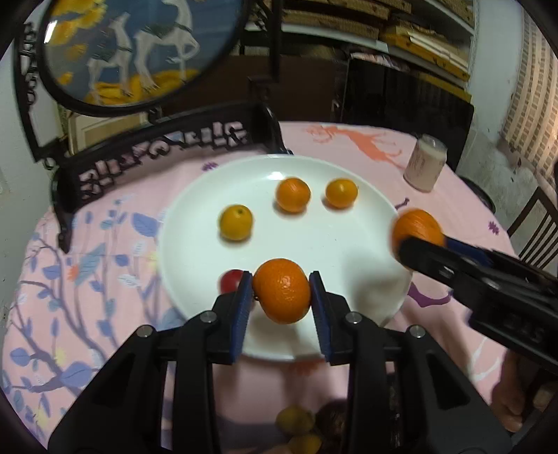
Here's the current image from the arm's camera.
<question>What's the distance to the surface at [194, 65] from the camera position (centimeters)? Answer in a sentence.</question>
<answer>It's about 21.6 cm away.</answer>
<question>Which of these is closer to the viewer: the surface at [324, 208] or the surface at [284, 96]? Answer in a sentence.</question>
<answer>The surface at [324, 208] is nearer.</answer>
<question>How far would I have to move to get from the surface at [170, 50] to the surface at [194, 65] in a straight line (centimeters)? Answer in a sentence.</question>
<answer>I get 4.4 cm.</answer>
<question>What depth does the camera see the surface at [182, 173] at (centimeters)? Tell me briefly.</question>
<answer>Maybe 30.4 cm.</answer>
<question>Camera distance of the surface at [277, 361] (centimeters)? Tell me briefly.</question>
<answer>14.7 cm, roughly.</answer>
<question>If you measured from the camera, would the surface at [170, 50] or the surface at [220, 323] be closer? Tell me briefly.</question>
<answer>Going with the surface at [220, 323].</answer>
